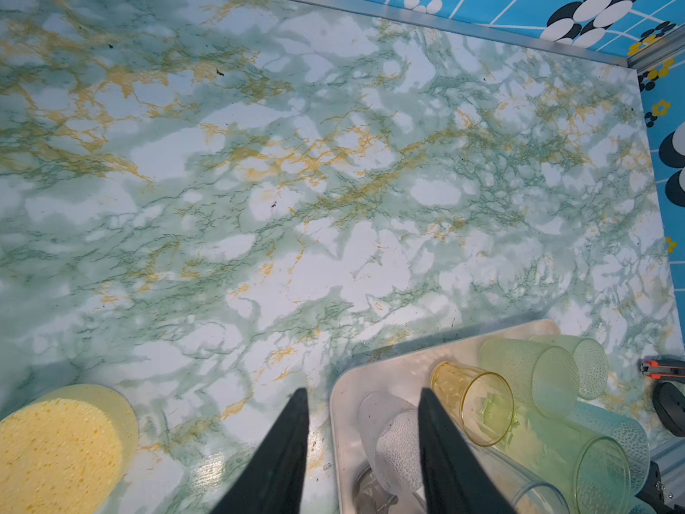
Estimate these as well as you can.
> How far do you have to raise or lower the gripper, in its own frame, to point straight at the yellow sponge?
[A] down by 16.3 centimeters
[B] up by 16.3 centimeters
A
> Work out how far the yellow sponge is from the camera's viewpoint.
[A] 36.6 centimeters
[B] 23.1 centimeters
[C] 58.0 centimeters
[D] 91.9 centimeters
B
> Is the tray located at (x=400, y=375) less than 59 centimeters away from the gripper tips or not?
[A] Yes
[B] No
A
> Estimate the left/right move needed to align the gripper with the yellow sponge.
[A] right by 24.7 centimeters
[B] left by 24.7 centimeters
B
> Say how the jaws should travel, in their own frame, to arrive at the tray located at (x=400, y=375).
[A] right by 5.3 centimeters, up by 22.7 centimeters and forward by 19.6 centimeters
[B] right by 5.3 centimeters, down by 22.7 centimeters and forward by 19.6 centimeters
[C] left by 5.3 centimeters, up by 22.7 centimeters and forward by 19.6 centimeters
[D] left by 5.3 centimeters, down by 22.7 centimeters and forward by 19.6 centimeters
B
